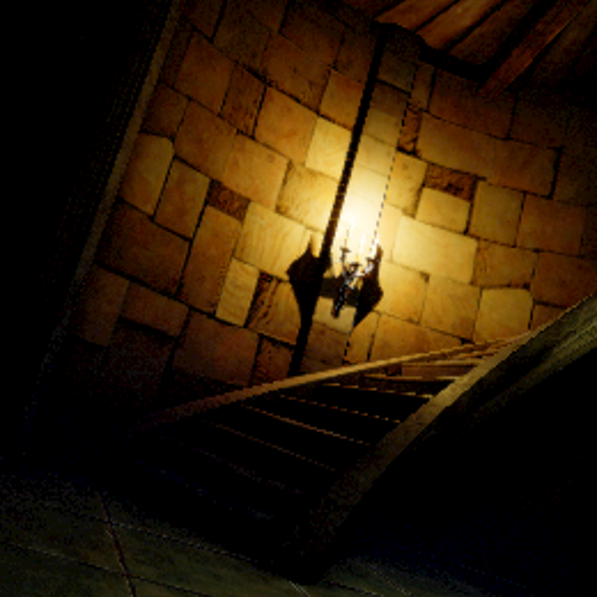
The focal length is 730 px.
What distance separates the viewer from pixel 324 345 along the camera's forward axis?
8.07m

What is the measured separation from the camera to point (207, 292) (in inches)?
293

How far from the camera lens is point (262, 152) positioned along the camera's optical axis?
7.78 meters

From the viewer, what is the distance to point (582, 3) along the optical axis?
675cm

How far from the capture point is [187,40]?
6790mm

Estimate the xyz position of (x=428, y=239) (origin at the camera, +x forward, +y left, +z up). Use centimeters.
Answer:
(871, -149, 76)

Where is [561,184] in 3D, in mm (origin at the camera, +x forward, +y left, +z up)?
(8916, -3100, 1432)

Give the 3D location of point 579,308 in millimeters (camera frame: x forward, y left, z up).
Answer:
(6006, -2167, -15)

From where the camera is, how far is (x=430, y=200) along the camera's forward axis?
877 cm

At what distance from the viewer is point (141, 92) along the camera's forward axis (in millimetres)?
5991

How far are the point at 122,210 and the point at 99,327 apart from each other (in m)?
1.06

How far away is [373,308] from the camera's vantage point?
27.7 feet

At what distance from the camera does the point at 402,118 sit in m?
8.57

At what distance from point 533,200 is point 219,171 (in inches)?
153
